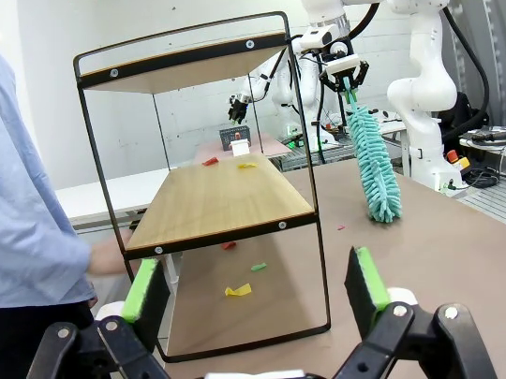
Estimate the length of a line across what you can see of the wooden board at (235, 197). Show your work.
Real span ~ 19.2 cm
Edges: (143, 217), (292, 186)
Span in the image = sqrt((292 - 143)**2 + (217 - 186)**2) = 152 px
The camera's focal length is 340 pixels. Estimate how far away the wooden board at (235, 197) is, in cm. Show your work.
Depth = focal length * real span / span in the image = 340 * 19.2 / 152 = 42.9 cm
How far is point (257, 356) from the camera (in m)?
0.347
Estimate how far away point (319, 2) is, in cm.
67.5
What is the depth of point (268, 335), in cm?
38.1
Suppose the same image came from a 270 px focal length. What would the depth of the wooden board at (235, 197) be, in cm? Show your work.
Depth = focal length * real span / span in the image = 270 * 19.2 / 152 = 34.1 cm
